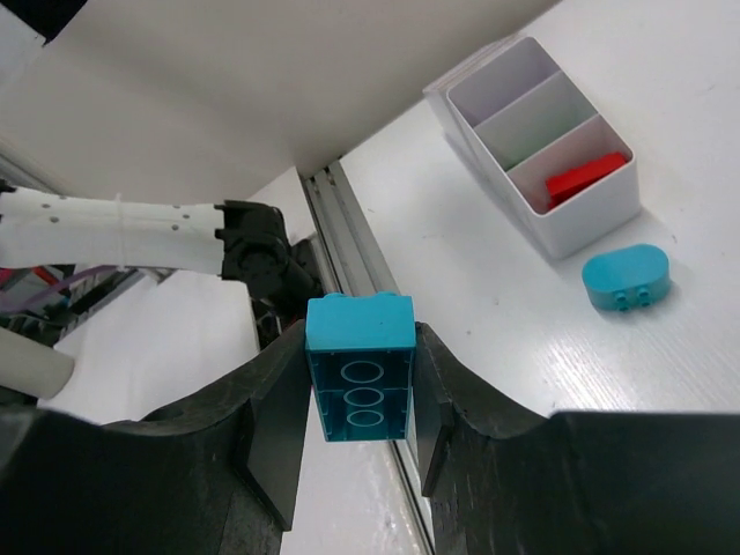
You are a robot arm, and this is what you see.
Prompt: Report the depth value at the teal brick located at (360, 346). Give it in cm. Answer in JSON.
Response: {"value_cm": 12.6}

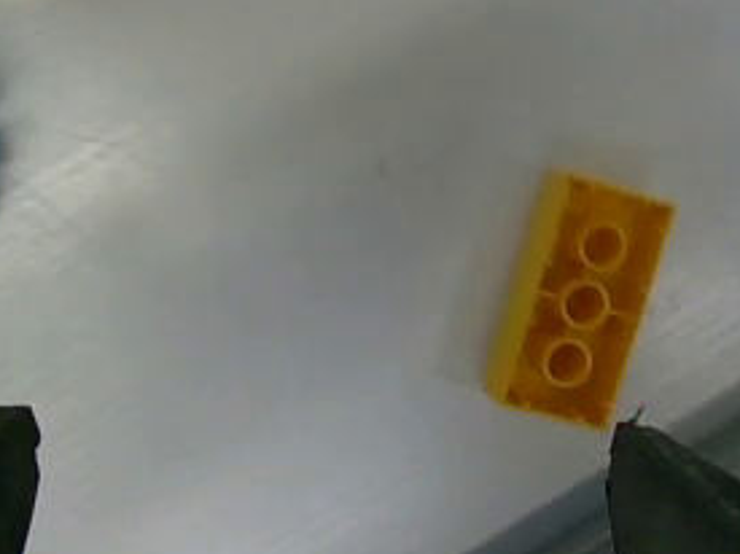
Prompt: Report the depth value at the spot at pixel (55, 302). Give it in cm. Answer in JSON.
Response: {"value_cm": 28.0}

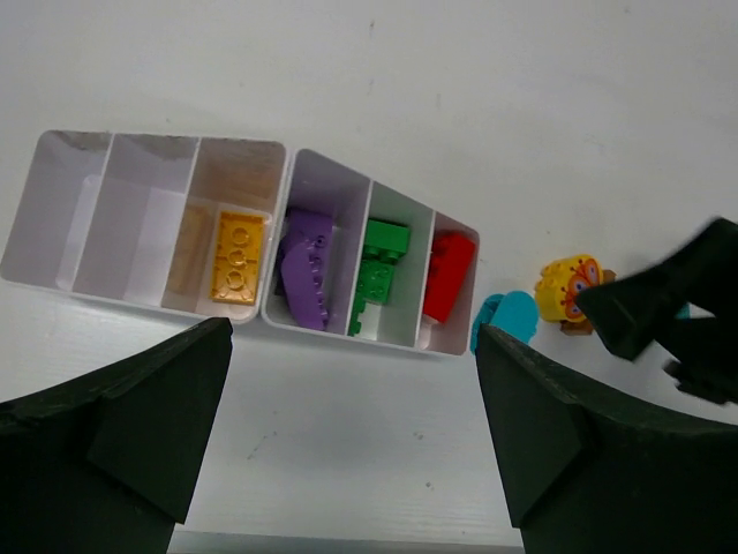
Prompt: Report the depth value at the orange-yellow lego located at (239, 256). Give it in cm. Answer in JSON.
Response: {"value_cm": 32.5}

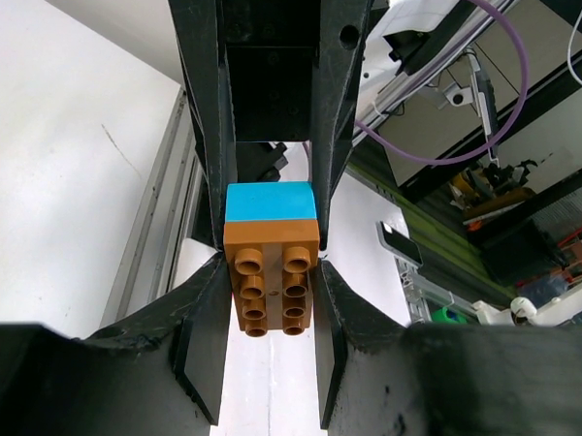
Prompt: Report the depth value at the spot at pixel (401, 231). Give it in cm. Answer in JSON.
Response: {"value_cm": 100.6}

